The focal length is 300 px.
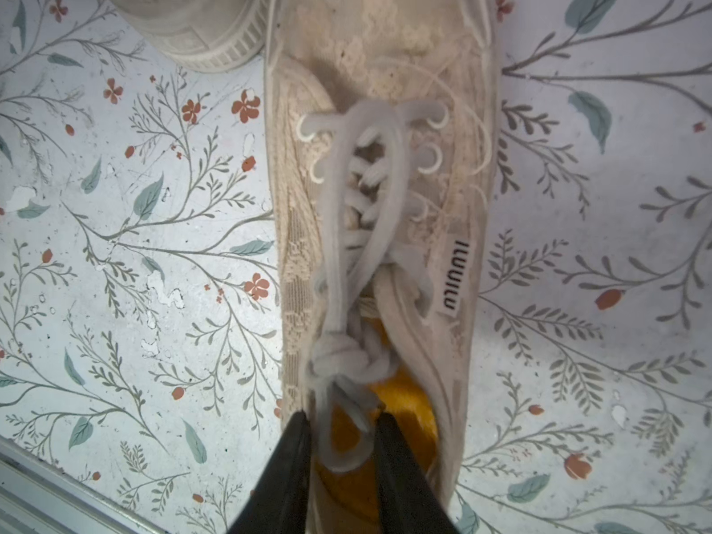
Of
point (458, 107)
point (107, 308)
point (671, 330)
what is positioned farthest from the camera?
point (107, 308)

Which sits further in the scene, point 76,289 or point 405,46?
point 76,289

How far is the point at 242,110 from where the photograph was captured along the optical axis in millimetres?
165

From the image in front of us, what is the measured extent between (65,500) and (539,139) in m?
0.40

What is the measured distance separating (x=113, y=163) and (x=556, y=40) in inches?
9.98

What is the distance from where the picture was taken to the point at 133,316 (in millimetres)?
195

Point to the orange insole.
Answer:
(408, 398)

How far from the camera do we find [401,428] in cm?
9.5

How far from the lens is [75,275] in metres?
0.20

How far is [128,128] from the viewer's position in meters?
0.18

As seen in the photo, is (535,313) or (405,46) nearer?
(405,46)

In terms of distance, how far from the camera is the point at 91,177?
0.19m

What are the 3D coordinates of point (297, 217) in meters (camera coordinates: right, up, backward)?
(-0.021, 0.017, -0.107)

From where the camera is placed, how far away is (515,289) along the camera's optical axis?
152 millimetres

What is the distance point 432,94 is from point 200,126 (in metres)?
0.14

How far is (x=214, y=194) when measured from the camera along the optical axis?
0.17m

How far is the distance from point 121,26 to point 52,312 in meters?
0.19

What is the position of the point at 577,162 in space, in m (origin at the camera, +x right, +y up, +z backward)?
(0.101, 0.045, -0.141)

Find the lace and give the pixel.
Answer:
(335, 277)
